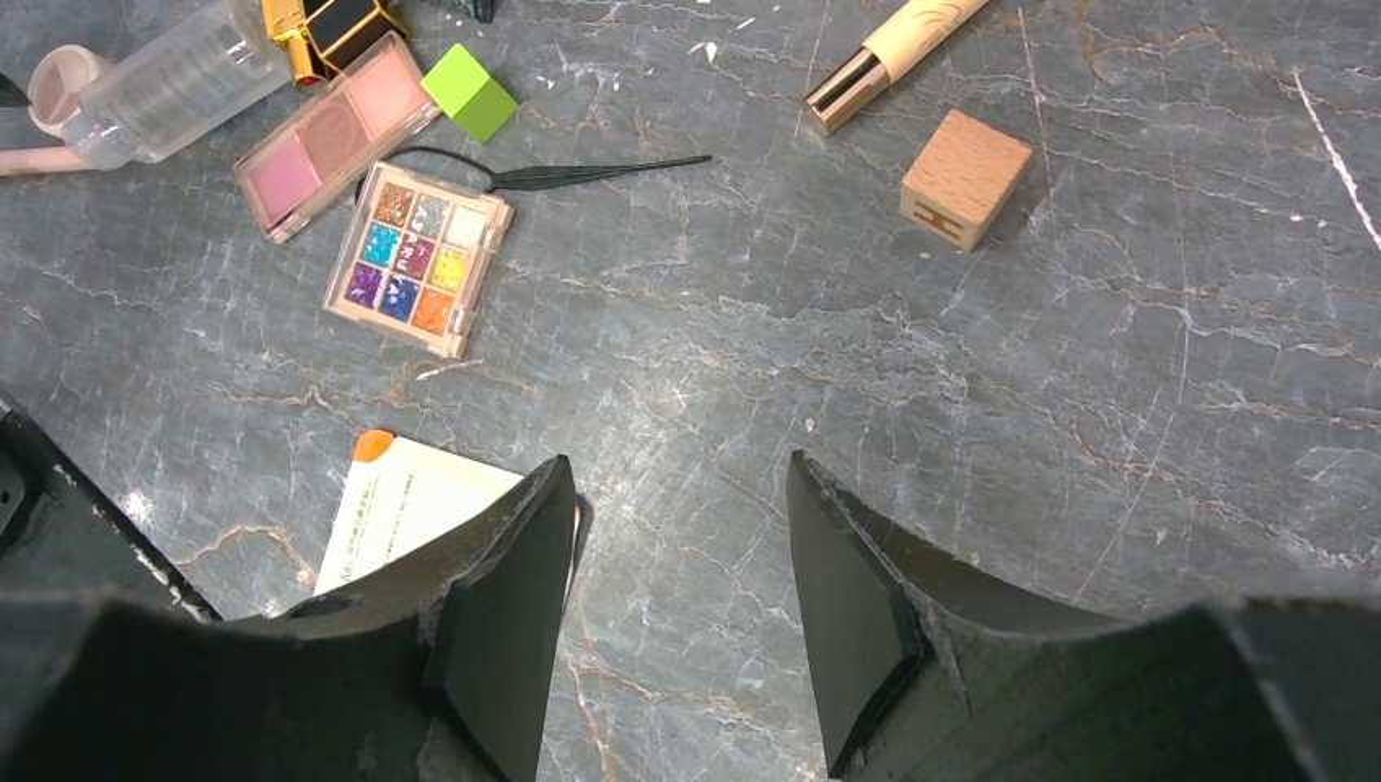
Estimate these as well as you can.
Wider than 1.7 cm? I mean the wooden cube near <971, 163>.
yep

